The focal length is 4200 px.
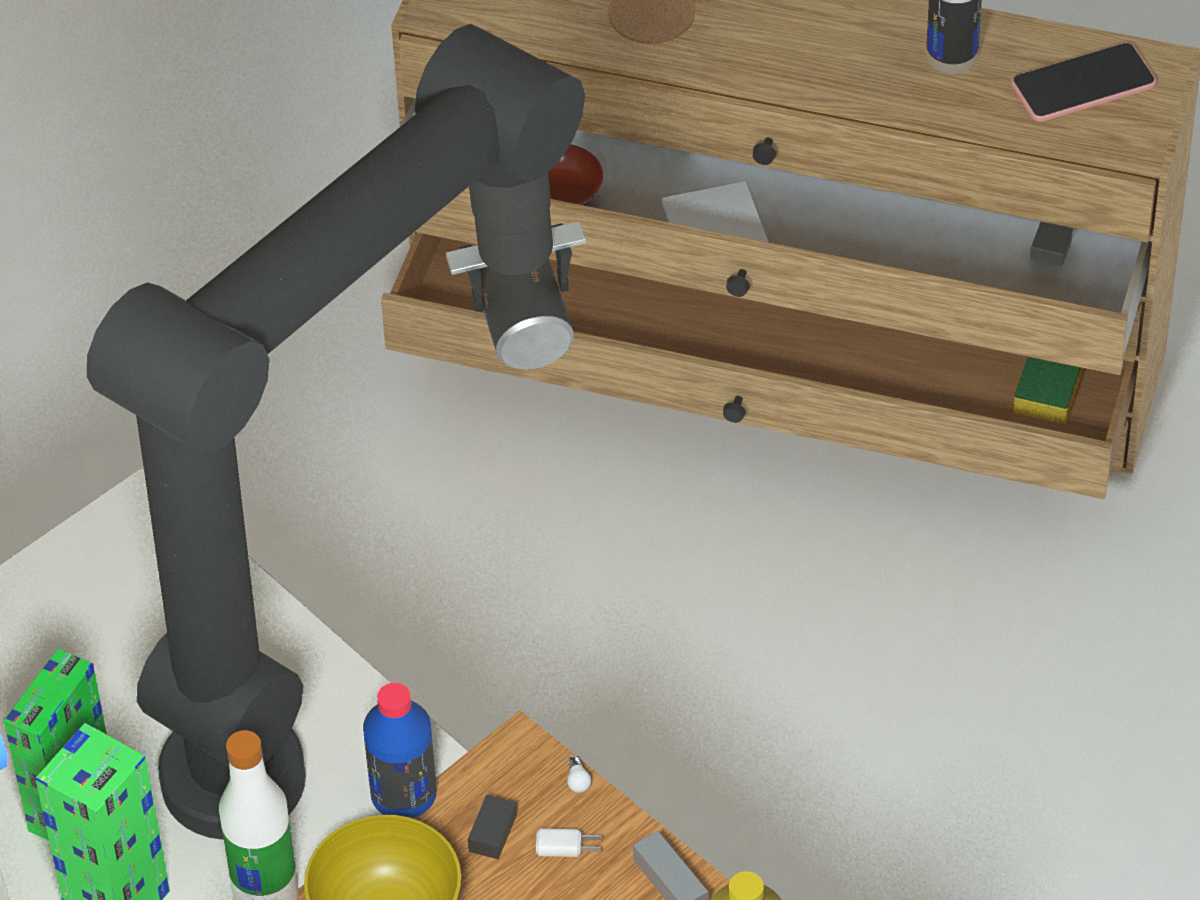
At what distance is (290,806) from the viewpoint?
12.702 feet

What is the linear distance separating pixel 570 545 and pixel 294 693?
1224mm

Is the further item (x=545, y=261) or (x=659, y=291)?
(x=659, y=291)

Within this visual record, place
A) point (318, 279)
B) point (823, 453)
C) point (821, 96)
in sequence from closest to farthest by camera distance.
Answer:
point (318, 279) → point (821, 96) → point (823, 453)

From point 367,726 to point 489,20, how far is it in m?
1.260

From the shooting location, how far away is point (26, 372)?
5185mm

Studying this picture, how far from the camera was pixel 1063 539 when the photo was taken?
196.08 inches

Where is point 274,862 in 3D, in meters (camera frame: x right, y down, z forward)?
(-0.290, 0.367, 3.744)

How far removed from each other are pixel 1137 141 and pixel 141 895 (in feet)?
5.052

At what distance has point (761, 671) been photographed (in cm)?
486.6

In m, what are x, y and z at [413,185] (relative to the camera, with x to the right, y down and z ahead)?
(-0.159, -0.226, 3.589)

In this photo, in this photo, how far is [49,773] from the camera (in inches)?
143.97

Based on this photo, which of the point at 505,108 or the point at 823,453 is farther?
the point at 823,453

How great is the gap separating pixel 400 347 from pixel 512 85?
1.406m

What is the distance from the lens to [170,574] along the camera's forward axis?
3623 mm

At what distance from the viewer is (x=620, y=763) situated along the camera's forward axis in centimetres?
478.8

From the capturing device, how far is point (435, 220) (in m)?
4.862
